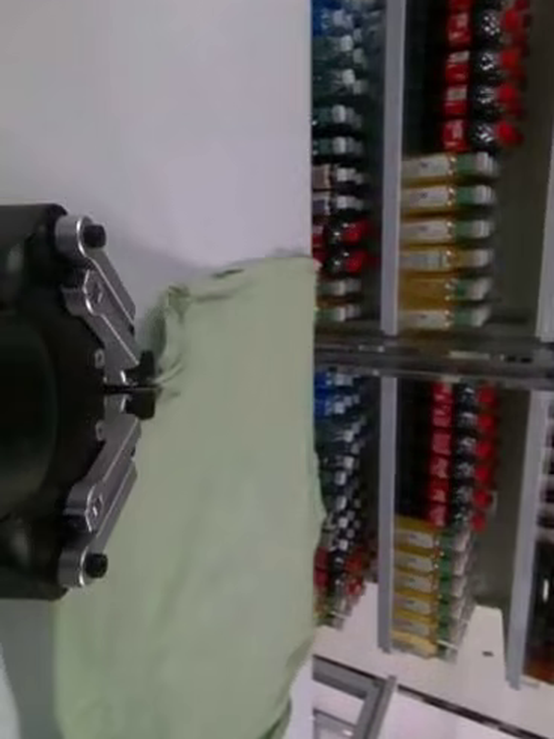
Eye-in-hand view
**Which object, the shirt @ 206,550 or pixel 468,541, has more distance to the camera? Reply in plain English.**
From the camera's viewpoint, the farther of the shirt @ 206,550 and pixel 468,541 is pixel 468,541.

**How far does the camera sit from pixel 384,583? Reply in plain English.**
The estimated depth of pixel 384,583 from the camera is 4.8 feet.

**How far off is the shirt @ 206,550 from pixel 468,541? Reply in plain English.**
Taking depth into account, pixel 468,541 and the shirt @ 206,550 are 4.0 feet apart.

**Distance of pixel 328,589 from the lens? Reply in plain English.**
The estimated depth of pixel 328,589 from the camera is 5.1 feet.

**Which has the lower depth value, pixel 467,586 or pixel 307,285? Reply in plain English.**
In this photo, of pixel 467,586 and pixel 307,285, the one closer to the camera is pixel 307,285.

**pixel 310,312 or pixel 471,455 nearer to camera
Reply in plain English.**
Of pixel 310,312 and pixel 471,455, the lower depth value goes to pixel 310,312.

